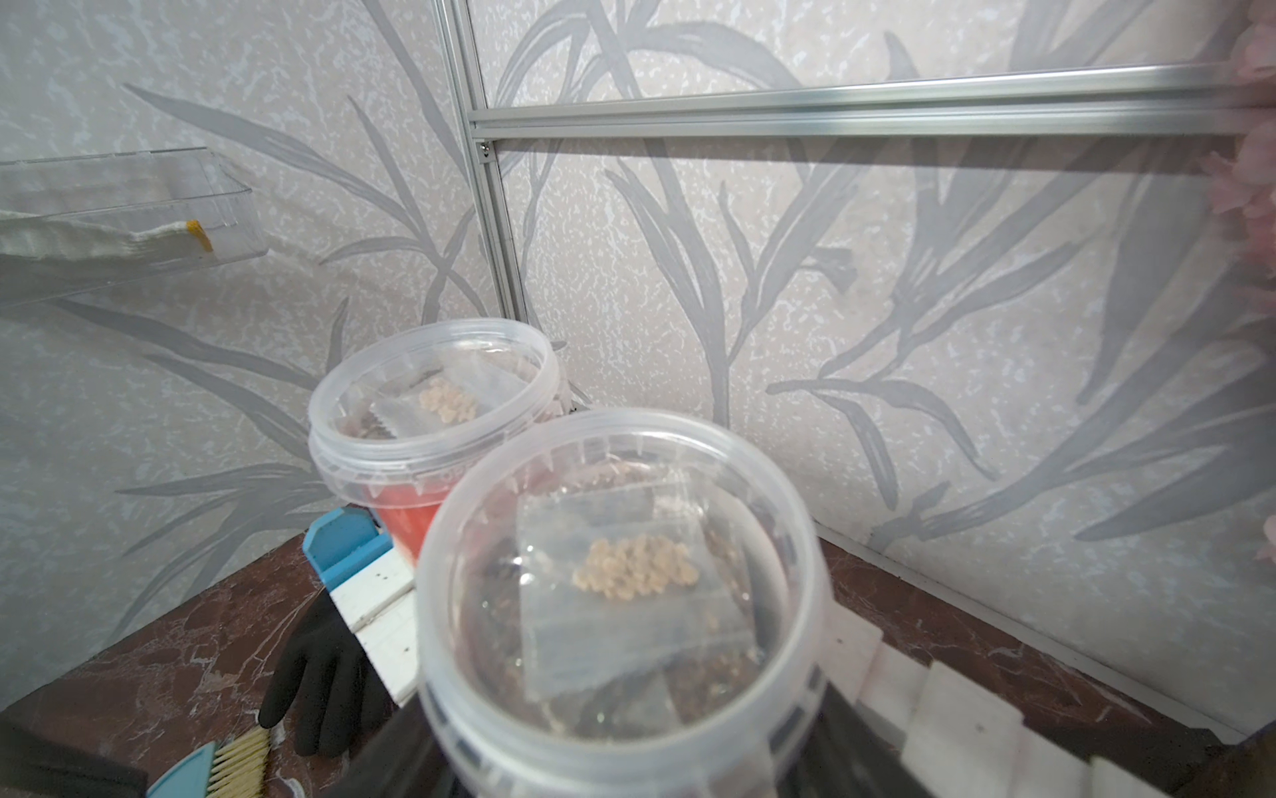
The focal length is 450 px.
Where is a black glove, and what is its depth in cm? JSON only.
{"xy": [325, 671], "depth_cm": 39.6}
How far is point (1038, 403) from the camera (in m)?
0.352
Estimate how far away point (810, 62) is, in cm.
35.4
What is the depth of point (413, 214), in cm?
61.5
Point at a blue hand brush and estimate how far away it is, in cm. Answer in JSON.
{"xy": [197, 774], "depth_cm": 35.4}
